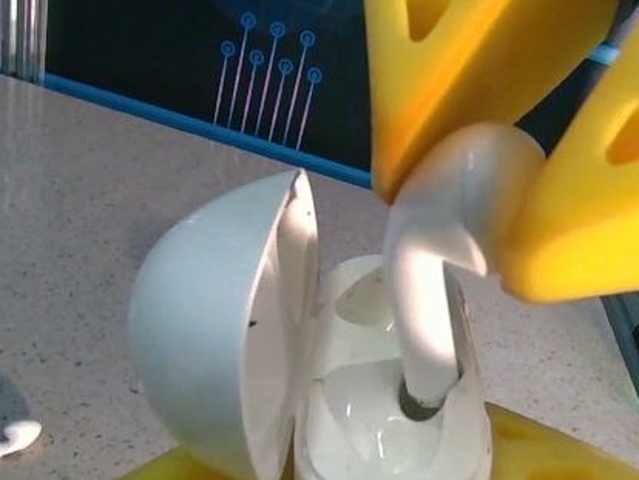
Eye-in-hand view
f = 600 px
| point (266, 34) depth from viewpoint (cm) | 71.2 |
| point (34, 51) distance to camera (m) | 0.770 |
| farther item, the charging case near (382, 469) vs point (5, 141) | point (5, 141) |
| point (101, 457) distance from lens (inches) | 11.7 |
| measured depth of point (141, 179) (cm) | 56.9 |
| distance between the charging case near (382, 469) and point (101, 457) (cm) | 27.4 |
